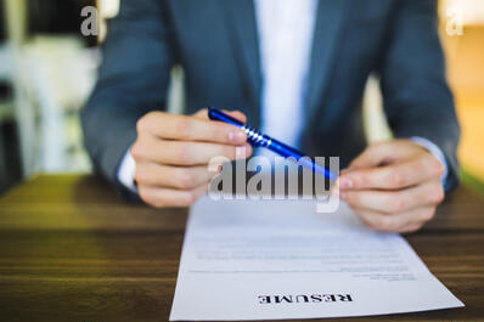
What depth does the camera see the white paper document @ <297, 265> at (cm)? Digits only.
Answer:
52.0
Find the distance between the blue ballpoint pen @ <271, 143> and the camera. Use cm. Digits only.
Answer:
54.9
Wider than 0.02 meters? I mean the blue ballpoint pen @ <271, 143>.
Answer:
no
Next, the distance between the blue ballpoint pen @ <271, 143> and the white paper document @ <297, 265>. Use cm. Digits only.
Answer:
10.3
